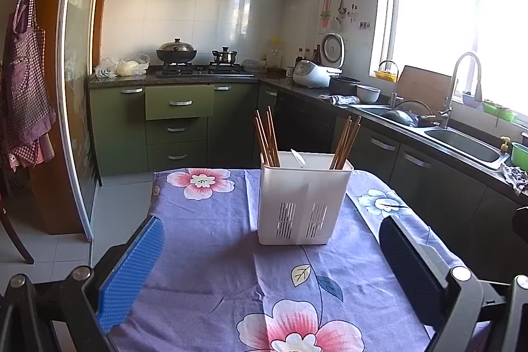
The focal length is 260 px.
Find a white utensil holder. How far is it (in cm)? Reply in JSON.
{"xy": [300, 202], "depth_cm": 41.0}
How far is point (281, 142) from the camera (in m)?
1.827
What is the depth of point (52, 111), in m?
0.895
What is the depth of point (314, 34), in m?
2.156
